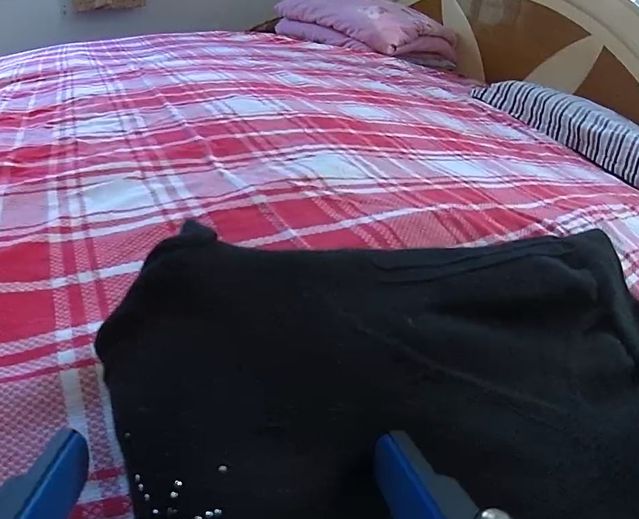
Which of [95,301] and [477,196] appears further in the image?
[477,196]

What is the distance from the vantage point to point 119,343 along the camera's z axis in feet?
0.384

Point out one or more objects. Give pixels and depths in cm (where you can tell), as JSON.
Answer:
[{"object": "black pants", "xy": [377, 374], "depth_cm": 12.2}, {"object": "curved headboard", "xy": [566, 35]}, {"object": "striped pillow", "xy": [600, 145]}, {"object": "pink folded blanket", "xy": [366, 23], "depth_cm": 113.6}, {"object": "red plaid bed", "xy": [38, 213], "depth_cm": 21.6}]

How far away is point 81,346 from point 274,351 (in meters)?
0.085

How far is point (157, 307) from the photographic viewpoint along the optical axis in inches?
4.72

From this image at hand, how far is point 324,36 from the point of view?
1258 millimetres

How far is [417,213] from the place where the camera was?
0.929 ft

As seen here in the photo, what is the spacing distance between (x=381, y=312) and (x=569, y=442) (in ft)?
0.296

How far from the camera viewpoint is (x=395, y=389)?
12.1cm

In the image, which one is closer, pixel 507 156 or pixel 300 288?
pixel 300 288

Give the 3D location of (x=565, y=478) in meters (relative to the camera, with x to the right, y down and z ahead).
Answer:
(0.093, 0.070, 0.114)

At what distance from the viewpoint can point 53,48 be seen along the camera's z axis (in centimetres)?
93.2

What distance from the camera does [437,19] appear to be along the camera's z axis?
1.376 meters

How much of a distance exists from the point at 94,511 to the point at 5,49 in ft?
7.618

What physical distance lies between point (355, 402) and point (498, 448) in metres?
0.052

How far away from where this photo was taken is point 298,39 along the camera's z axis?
4.276 feet

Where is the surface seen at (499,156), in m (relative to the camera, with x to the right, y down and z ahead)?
(0.247, -0.143, 0.513)

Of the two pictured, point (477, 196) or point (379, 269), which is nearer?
point (379, 269)
